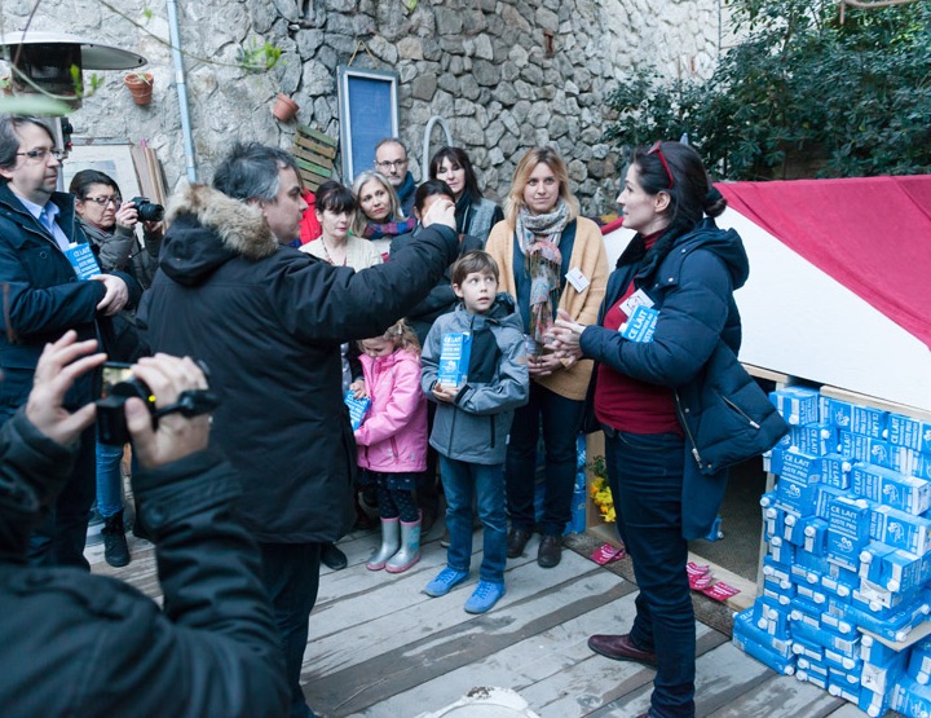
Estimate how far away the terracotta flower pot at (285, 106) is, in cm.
503.5
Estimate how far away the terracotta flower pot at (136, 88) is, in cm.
451.6
